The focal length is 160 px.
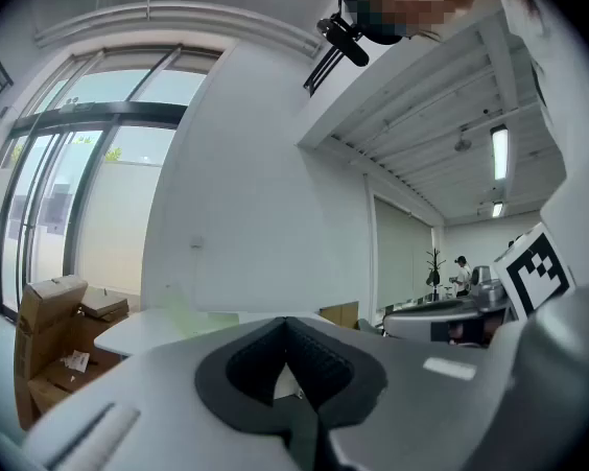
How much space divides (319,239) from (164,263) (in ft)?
4.319

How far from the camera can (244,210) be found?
121.9 centimetres

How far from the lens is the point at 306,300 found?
1.349m

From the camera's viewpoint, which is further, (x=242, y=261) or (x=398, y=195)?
(x=398, y=195)

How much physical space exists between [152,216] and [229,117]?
1.178 meters

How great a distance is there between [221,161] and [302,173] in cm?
79.1

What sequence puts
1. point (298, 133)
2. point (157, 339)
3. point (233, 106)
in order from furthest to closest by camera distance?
point (298, 133)
point (233, 106)
point (157, 339)

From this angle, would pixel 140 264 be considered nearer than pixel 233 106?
Yes

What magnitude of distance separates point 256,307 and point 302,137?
172.9 cm

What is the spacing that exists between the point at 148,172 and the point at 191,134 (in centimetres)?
59.6

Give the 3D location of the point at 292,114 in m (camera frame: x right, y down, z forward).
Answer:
(-0.002, -1.511, 1.684)

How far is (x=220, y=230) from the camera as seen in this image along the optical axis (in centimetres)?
110.5

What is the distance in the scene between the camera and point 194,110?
110.3 cm

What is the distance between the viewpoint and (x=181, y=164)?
101.9 centimetres

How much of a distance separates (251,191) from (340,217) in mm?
1014

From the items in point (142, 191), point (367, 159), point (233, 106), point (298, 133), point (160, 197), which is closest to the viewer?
point (160, 197)

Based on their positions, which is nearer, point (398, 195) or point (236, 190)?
point (236, 190)

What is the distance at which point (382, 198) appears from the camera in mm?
2549

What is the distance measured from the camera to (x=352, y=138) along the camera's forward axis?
1.811 meters

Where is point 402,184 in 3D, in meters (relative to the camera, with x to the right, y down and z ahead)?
(2.032, -0.967, 2.584)

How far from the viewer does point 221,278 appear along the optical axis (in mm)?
1051

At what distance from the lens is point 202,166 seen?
3.606ft

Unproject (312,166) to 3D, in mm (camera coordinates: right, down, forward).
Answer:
(206, -764, 1660)
